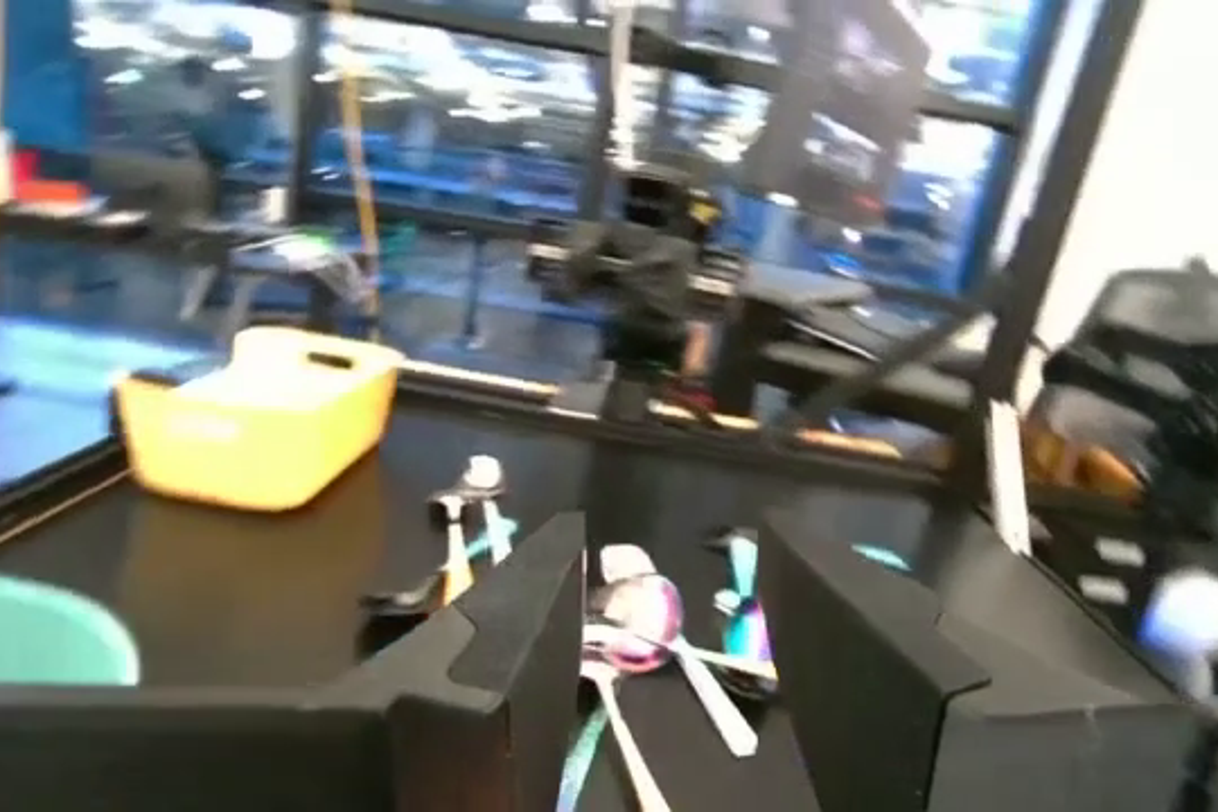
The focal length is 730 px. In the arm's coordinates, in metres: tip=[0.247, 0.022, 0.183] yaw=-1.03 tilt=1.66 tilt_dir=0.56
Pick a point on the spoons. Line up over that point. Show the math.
Spoons: pixel (641, 610)
Where the gripper would land: below the picture
Offset right in the picture ~ 0.044 m
Offset up in the picture ~ 0.271 m
Picture right, in the arm's axes = (cos(yaw), sin(yaw)) = (cos(-1.03), sin(-1.03)) = (0.515, -0.857)
Picture up, in the arm's axes = (-sin(yaw), cos(yaw)) = (0.857, 0.515)
Move = offset right * picture right + offset up * picture up = 0.044 * (0.515, -0.857) + 0.271 * (0.857, 0.515) = (0.255, 0.102) m
New position = tip + move = (0.247, 0.022) + (0.255, 0.102) = (0.502, 0.124) m
Distance to move = sqrt(0.255**2 + 0.102**2) = 0.275 m
Lined up before the move (within 0.02 m)? 0.275 >= 0.02, so no
